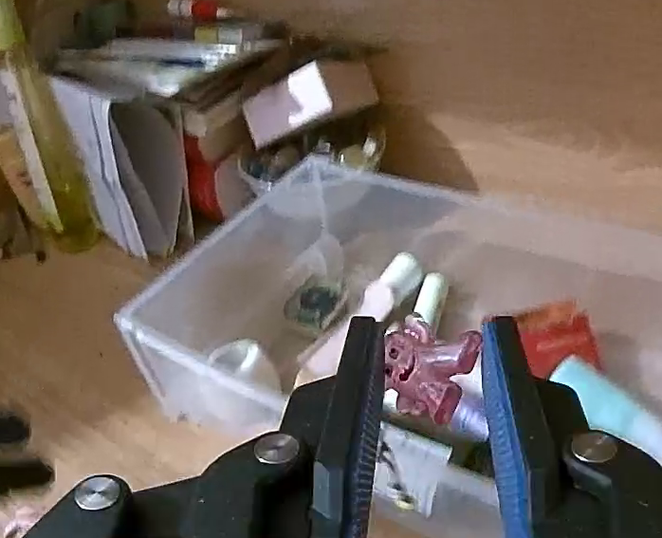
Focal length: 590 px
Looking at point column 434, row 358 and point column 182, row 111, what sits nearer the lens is point column 434, row 358.
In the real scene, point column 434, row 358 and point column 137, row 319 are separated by 17.9 centimeters, point to point.
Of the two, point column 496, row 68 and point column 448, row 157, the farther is point column 448, row 157.
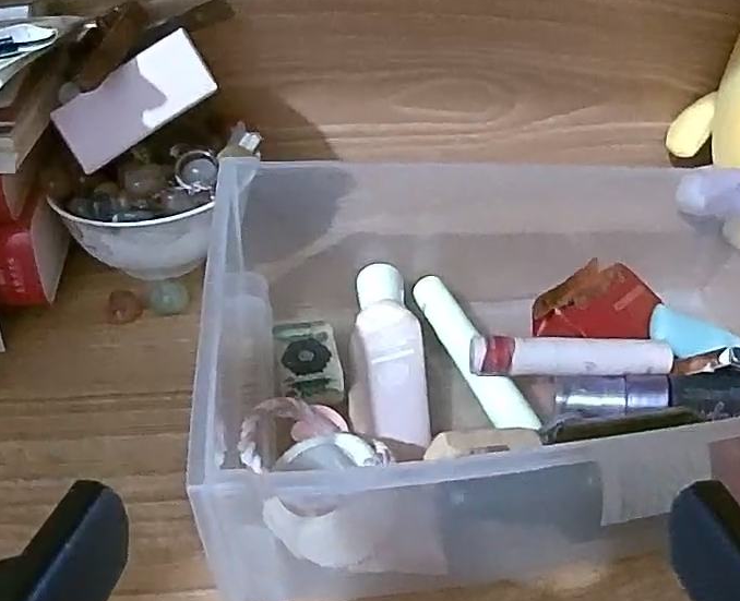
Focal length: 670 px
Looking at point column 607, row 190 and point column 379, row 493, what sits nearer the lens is point column 379, row 493.
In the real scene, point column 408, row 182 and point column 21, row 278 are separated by 18.0 centimeters, point to point.
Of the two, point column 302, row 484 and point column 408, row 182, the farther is point column 408, row 182.
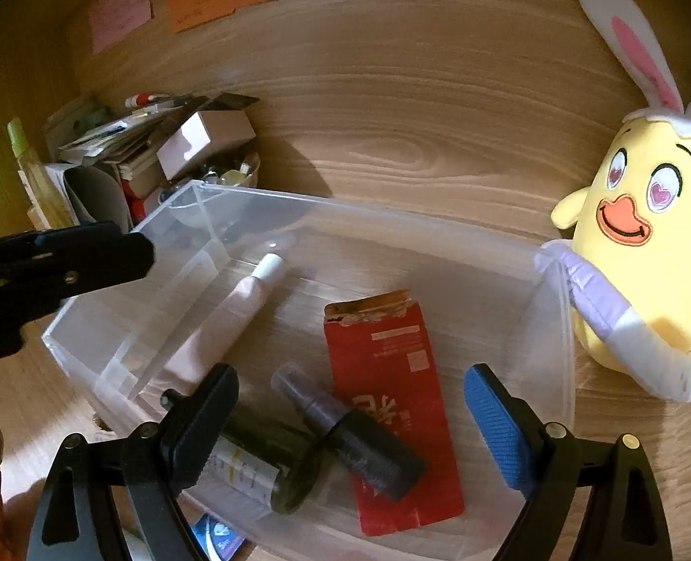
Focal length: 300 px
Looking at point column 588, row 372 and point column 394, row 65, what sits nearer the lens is point column 588, row 372.
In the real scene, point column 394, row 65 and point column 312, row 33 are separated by 7.6 centimeters, point to point.
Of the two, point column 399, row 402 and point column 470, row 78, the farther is point column 470, row 78.
